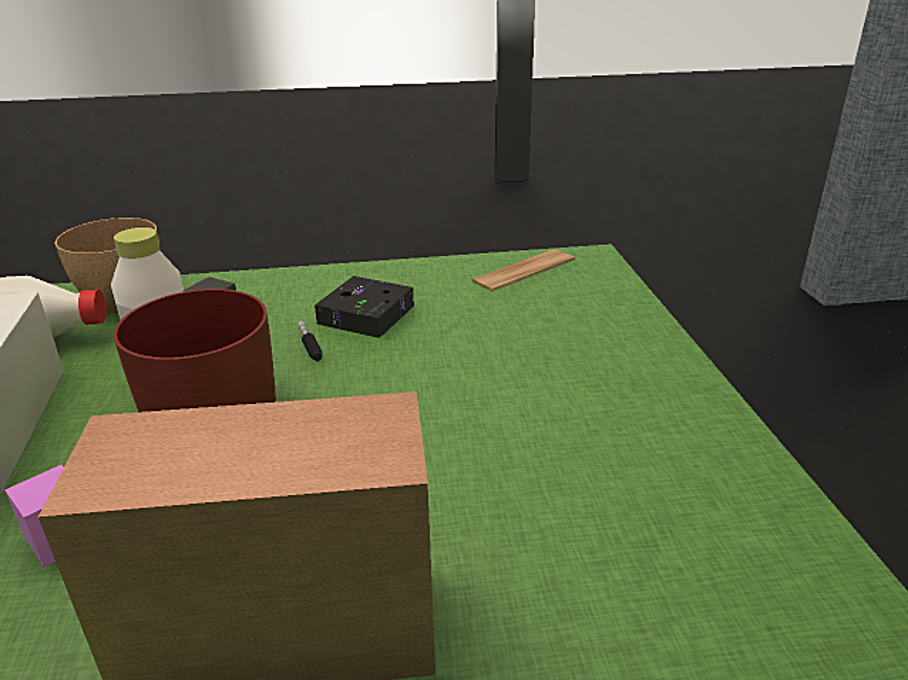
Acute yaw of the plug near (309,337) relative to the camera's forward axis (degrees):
23
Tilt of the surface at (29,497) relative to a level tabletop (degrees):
0
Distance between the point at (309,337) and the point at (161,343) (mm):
124
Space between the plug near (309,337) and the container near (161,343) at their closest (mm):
50
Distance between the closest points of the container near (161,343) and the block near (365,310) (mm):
104
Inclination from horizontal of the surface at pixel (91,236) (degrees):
86
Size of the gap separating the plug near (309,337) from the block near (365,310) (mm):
13
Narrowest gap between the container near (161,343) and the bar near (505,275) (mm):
253
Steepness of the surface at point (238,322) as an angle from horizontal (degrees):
88
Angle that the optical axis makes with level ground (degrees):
30
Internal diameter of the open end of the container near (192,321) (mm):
99
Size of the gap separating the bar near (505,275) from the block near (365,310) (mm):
77
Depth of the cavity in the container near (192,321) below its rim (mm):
74
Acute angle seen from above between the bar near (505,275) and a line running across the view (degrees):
39
